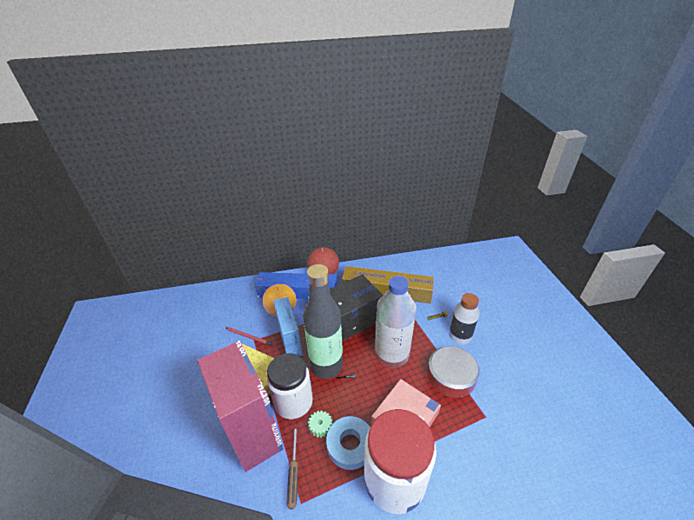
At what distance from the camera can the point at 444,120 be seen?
39.55 inches

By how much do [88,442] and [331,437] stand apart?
1.260ft

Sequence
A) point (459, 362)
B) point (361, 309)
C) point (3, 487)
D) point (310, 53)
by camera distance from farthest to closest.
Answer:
point (310, 53) > point (361, 309) > point (459, 362) > point (3, 487)

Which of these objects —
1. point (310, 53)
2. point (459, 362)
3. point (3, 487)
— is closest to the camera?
point (3, 487)

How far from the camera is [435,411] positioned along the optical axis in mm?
595

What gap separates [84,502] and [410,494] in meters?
0.430

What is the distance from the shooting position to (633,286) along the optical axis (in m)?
1.988

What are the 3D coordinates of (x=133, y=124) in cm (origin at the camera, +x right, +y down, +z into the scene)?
(-48.2, -30.6, 85.8)

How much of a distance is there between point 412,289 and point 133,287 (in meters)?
0.857

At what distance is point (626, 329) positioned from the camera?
1.901 m

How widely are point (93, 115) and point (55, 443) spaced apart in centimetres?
67.0

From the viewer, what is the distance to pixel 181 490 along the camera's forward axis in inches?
20.95

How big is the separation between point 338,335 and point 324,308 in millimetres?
70

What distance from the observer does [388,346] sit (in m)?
0.652

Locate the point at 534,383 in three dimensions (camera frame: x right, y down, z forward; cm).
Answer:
(32.6, 21.5, 66.1)

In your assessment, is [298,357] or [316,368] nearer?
[298,357]

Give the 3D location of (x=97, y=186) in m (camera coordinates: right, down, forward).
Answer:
(-0.611, -0.179, 0.931)

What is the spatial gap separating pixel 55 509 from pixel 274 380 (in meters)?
0.306

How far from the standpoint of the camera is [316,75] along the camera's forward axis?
34.27 inches

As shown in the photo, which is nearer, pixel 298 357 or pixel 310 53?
pixel 298 357

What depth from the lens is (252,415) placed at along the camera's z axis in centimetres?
48.8

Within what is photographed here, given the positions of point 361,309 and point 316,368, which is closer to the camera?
point 316,368

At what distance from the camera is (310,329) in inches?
23.38
